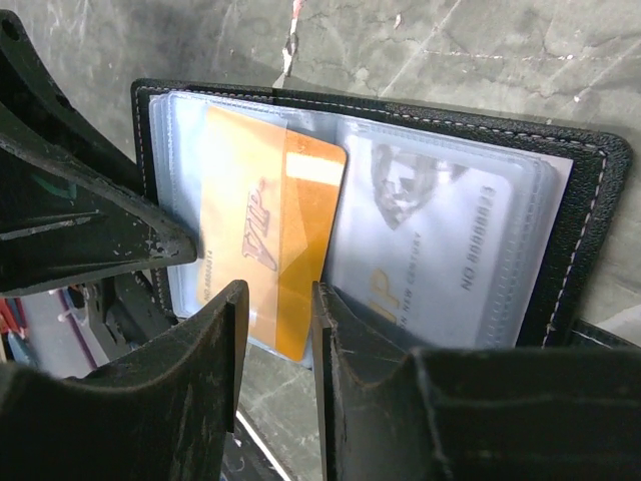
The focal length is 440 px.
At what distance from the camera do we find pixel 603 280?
96 mm

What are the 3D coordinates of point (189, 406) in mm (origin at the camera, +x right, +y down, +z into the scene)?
(-22, 28, 71)

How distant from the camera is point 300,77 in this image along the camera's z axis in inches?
5.70

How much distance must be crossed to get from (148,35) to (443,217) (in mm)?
180

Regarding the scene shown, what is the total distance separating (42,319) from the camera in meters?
0.572

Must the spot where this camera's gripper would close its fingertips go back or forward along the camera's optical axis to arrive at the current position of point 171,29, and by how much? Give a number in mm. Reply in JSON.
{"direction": "forward", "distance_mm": 45}

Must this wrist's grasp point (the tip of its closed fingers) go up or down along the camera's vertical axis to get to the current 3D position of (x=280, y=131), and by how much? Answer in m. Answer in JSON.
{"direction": "up", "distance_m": 0.052}

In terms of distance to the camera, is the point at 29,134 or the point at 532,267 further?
the point at 29,134

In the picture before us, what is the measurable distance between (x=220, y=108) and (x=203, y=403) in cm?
10.0

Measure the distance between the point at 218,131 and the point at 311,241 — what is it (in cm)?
5.0

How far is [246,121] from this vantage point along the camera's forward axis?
14.2cm

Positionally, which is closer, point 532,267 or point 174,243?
point 532,267

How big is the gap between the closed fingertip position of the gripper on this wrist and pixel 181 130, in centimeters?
6.9

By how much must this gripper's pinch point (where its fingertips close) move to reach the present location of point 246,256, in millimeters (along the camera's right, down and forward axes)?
(-14, -12, 14)

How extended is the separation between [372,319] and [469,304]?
0.113ft

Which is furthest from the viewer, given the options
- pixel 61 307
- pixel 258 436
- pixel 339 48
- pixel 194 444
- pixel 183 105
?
pixel 61 307

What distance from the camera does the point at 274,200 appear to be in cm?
14.8

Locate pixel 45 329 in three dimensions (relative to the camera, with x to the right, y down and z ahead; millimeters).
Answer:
(-376, 121, 570)

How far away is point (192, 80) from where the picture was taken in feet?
0.625

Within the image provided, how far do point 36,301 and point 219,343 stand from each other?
59.6 centimetres

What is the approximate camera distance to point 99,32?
9.85 inches

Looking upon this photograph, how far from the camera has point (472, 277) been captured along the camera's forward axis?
0.110m

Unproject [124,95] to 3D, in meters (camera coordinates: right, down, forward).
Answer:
(-0.113, -0.084, 0.244)

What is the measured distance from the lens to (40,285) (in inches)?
6.30

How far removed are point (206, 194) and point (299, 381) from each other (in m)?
0.087

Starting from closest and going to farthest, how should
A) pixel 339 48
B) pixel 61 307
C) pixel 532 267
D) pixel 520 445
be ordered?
pixel 520 445, pixel 532 267, pixel 339 48, pixel 61 307
